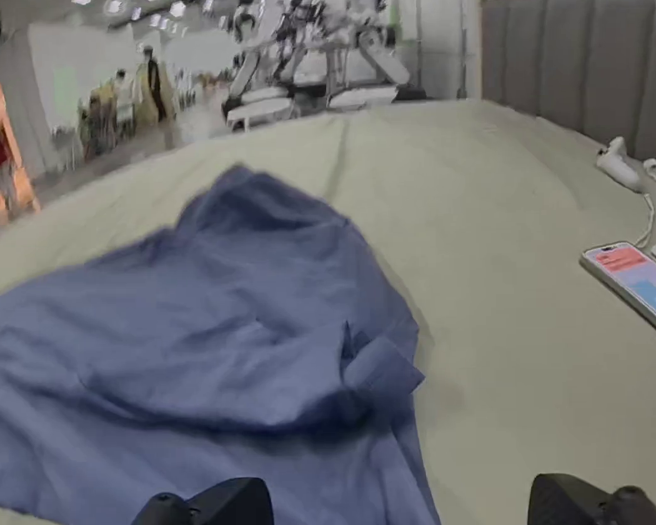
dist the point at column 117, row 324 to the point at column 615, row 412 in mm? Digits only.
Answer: 368
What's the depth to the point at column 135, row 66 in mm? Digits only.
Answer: 5874
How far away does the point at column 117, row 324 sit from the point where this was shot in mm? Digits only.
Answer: 275
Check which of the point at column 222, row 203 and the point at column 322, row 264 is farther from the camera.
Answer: point at column 222, row 203
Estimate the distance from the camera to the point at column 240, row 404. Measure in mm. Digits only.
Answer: 184
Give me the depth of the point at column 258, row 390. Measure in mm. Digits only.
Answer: 188
